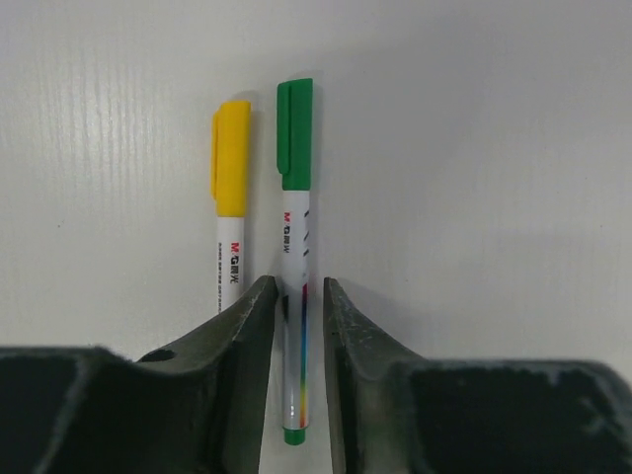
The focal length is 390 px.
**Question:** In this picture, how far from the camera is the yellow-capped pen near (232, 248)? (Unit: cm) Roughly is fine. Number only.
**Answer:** 14

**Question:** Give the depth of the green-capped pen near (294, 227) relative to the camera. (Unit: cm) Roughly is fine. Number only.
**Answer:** 15

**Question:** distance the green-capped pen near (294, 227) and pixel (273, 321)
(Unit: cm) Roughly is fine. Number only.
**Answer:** 4

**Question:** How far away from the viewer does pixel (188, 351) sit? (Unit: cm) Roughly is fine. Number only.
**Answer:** 8

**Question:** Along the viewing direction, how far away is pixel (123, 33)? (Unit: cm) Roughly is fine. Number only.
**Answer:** 14

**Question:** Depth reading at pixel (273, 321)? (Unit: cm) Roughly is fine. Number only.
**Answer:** 15

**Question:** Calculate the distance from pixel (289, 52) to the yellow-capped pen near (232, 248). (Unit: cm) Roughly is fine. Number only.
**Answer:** 8

